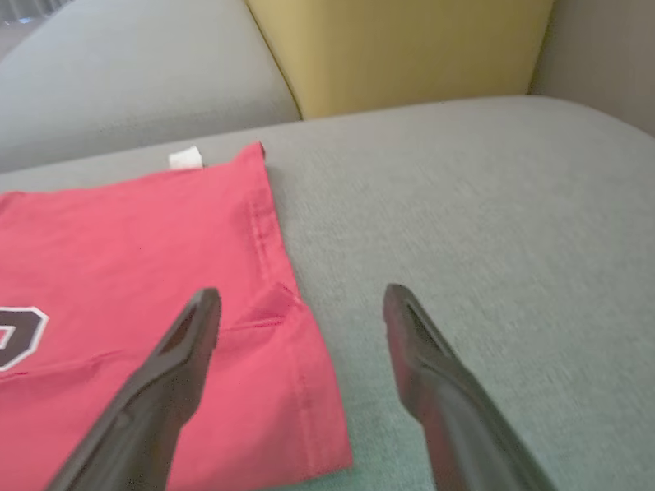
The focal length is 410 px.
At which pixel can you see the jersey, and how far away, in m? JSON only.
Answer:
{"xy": [16, 283], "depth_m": 0.228}

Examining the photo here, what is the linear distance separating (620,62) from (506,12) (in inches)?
5.46

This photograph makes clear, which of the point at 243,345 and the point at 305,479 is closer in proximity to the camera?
the point at 305,479

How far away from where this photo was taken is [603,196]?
29.4 cm

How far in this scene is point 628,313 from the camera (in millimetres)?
215

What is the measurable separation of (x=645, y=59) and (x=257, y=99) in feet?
1.485

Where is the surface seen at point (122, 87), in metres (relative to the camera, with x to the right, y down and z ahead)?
(-0.291, -0.224, 0.562)

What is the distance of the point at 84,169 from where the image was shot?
357 millimetres

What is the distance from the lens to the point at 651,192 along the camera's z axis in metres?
0.299

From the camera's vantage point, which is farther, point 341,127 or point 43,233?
point 341,127

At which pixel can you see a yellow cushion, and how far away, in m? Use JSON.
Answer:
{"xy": [394, 11], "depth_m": 0.475}

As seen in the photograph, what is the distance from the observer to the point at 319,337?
0.557 feet

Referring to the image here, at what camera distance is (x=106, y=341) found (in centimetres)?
19.2

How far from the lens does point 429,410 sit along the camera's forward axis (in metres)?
0.081

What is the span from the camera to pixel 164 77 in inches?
22.78

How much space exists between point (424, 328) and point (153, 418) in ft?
0.197

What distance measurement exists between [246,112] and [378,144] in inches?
11.01

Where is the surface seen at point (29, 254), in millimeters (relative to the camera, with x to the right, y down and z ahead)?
(-194, 5, 247)

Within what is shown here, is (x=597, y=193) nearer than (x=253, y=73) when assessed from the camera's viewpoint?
Yes
